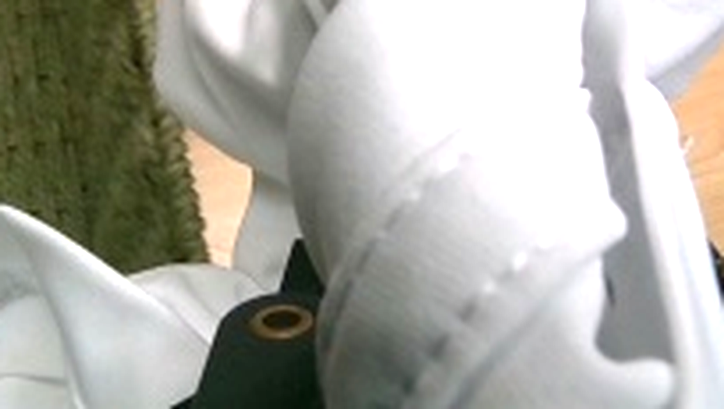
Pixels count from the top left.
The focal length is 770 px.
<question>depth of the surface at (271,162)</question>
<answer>13cm.</answer>
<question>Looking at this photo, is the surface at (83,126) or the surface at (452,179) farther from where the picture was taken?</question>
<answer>The surface at (83,126).</answer>
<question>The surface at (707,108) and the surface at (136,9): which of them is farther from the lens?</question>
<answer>The surface at (707,108).</answer>
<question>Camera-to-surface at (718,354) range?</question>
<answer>6cm.</answer>
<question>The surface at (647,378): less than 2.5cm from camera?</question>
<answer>Nope.</answer>
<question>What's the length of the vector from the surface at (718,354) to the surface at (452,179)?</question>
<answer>3cm.</answer>
